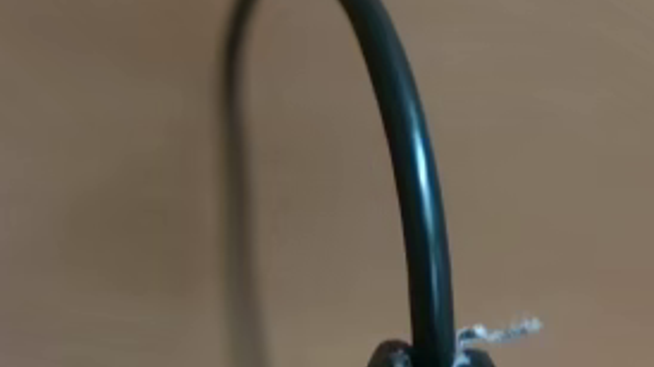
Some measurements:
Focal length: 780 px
From the lens, the spot at pixel (1, 232) is about 11.7 inches away.
The range from the camera to the spot at pixel (22, 151) is 10.4 inches.
A string stretched from the spot at pixel (278, 296) to the spot at pixel (1, 232) would measure 4.0 inches.
The estimated depth of the spot at pixel (173, 222) from the camera is 11.2 inches.
Out of the spot at pixel (134, 148) and the spot at pixel (278, 296), closest to the camera is the spot at pixel (134, 148).
The estimated depth of the spot at pixel (163, 63) from the camera is 9.1 inches.
